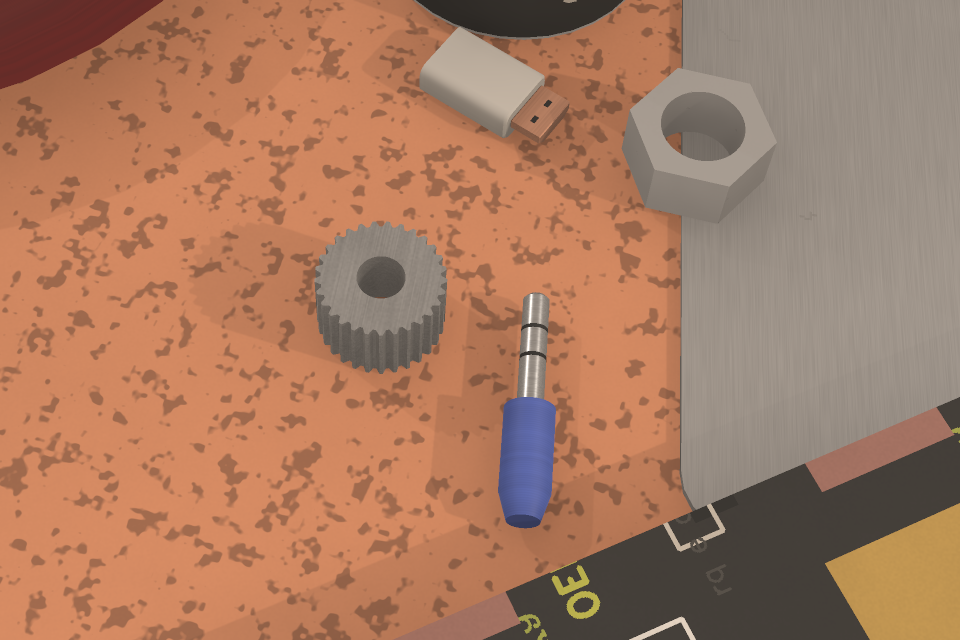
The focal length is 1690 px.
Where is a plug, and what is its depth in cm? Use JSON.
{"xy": [528, 425], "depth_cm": 38.2}
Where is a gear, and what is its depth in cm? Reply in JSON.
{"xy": [380, 275], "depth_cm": 40.1}
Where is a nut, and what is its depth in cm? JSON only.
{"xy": [710, 117], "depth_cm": 42.9}
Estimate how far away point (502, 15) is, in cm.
43.7
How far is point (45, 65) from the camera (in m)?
0.41
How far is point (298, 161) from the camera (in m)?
0.43
